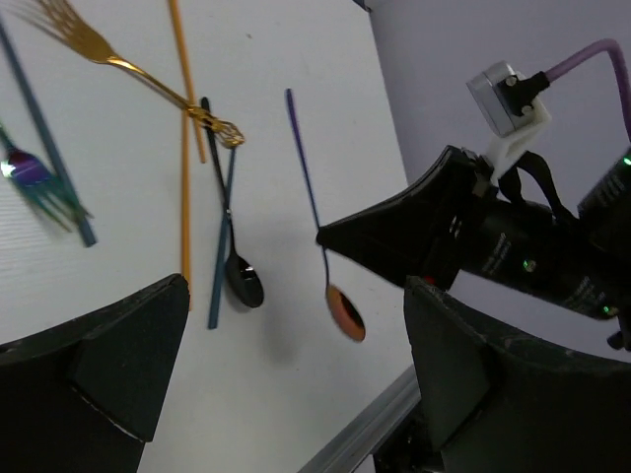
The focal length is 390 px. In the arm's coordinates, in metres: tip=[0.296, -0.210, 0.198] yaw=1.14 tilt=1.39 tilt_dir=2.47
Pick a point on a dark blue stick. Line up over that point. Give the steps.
Dark blue stick: pixel (86, 232)
Spot straight below the gripper: (77, 327)
Gap right in the image ≈ -0.010 m (measured parallel to the ground, though from here the point appears right of the landing spot)
Gap up in the image ≈ 0.064 m
Image right, in the arm's axes = (cos(yaw), sin(yaw)) = (cos(1.14), sin(1.14)) = (0.418, 0.909)
Image up, in the arm's axes = (-sin(yaw), cos(yaw)) = (-0.909, 0.418)
Move = gap right × image right + gap up × image up = -0.010 × (0.418, 0.909) + 0.064 × (-0.909, 0.418) = (-0.062, 0.018) m
New position = tip + move = (0.296, -0.210) + (-0.062, 0.018) = (0.234, -0.192) m
Distance to move = √((-0.062)² + 0.018²) = 0.065 m
Lined up already (within 0.02 m)? 0.065 ≥ 0.02, so no
